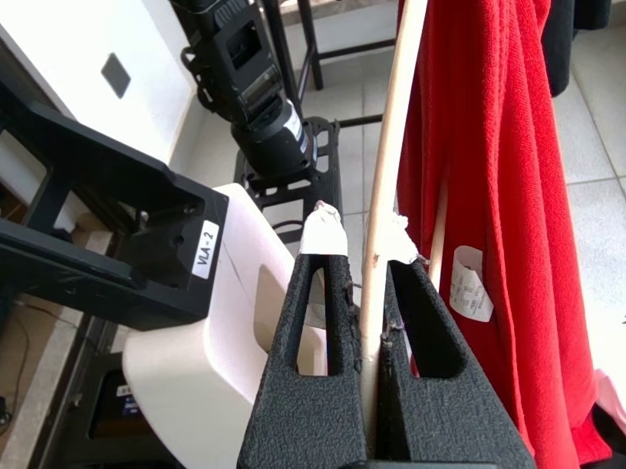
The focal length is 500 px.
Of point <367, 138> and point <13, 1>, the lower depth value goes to point <13, 1>.
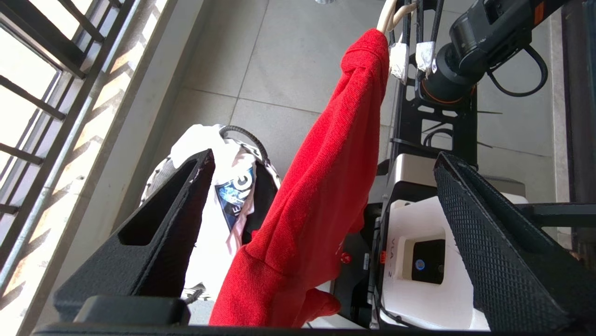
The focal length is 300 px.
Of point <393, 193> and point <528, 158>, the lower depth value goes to point <393, 193>.
